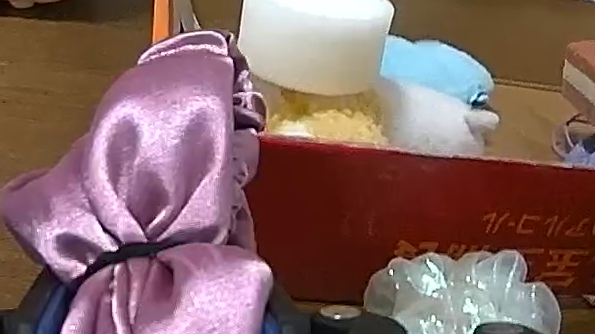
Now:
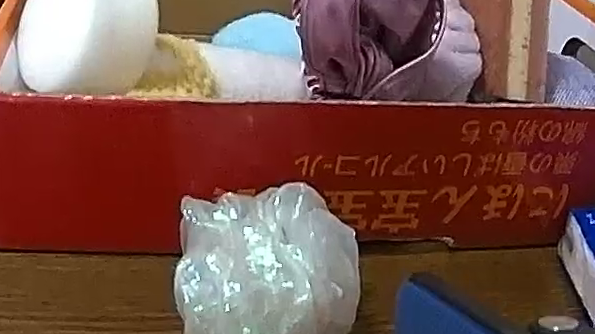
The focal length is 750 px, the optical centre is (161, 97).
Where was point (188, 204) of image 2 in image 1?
[398, 266]
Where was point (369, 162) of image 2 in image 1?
[548, 222]
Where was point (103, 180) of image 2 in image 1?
[286, 225]
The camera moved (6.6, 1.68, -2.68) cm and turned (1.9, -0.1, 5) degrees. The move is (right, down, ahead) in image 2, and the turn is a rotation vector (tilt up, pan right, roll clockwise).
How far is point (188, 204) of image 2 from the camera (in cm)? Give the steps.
Same point in image 1: (398, 266)
Lens distortion: too large to triangulate
Depth by eye ~ 23.4 cm
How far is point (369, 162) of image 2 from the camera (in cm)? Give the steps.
Same point in image 1: (548, 222)
Lens distortion: too large to triangulate
Depth by eye ~ 26.4 cm
